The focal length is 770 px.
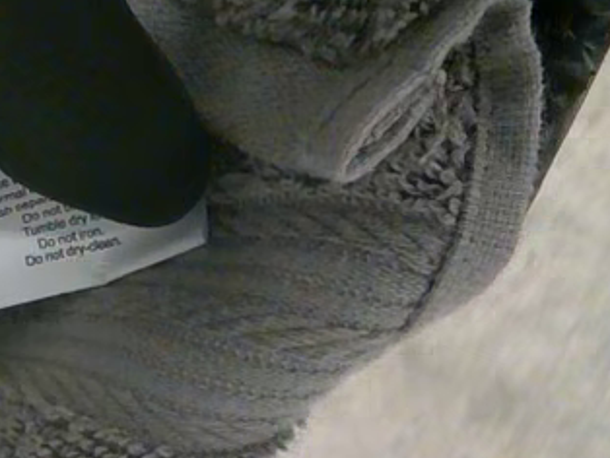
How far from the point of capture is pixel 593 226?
561mm

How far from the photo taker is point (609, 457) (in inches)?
22.38

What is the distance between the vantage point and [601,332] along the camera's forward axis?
564mm

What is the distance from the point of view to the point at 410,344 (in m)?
0.587

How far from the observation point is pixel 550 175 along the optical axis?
56.3 centimetres
